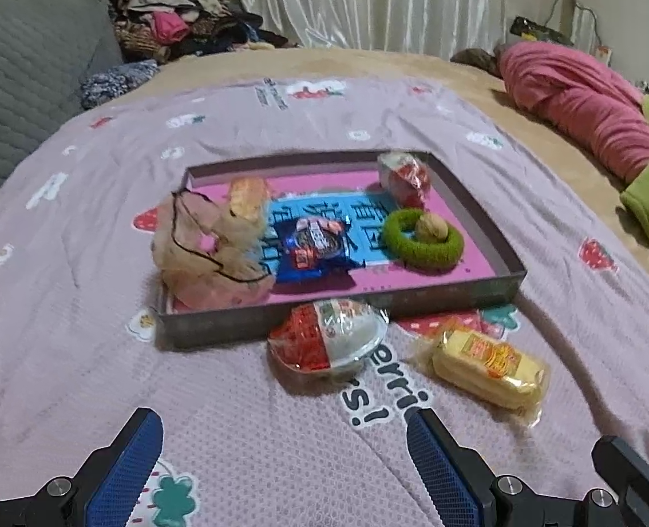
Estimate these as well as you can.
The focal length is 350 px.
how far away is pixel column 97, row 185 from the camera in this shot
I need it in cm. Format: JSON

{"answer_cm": 41.5}

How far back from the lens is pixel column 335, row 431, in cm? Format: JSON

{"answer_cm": 19.9}

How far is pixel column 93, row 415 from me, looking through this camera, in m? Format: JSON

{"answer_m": 0.187}

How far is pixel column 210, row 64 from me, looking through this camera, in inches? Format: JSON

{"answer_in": 45.2}

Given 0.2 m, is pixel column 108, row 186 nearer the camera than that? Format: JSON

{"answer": false}

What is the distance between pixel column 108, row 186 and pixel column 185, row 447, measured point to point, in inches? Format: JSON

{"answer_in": 15.0}

